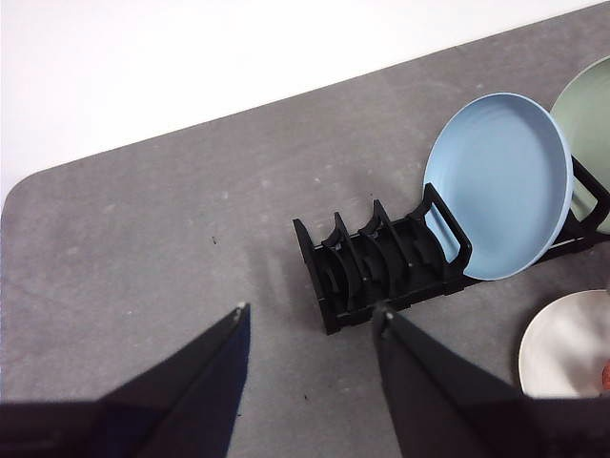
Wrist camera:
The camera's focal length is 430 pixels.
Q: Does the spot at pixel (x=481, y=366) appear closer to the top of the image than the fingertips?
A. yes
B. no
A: B
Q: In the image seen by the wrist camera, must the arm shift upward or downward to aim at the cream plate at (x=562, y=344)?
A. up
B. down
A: B
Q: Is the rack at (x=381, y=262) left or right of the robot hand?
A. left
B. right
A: B
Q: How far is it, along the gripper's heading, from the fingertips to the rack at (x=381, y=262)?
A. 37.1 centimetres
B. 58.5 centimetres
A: A
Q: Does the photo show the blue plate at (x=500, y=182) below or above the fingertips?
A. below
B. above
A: B
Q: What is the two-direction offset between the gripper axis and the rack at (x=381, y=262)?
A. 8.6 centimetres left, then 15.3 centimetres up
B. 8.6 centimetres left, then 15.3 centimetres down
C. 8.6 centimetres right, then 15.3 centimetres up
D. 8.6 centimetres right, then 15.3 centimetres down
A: D
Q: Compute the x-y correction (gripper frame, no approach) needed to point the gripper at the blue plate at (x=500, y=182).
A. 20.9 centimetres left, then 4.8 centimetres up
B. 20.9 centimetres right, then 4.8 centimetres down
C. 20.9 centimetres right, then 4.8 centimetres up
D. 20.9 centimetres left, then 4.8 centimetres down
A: B
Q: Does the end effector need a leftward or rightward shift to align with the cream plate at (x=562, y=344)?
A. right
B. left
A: A
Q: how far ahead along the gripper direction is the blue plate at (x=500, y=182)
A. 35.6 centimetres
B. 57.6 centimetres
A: A
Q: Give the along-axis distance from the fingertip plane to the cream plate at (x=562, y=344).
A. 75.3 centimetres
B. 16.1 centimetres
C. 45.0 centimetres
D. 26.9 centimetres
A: D
